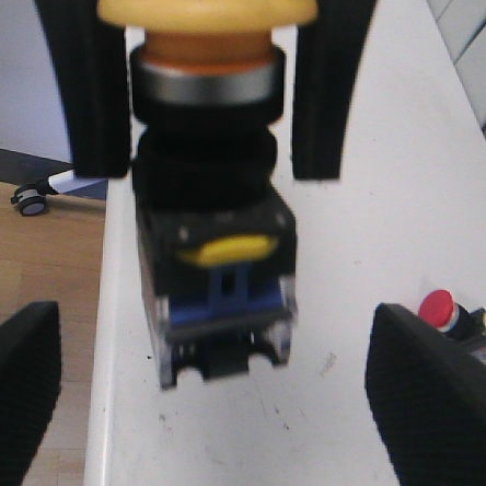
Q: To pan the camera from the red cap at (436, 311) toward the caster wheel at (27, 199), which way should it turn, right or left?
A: left
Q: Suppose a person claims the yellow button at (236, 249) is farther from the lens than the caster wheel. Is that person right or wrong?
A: wrong
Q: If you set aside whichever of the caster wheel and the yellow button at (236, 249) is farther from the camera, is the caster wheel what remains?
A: no
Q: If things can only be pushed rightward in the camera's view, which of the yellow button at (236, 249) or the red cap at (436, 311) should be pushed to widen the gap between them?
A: the red cap
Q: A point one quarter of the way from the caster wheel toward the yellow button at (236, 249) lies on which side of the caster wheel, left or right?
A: right
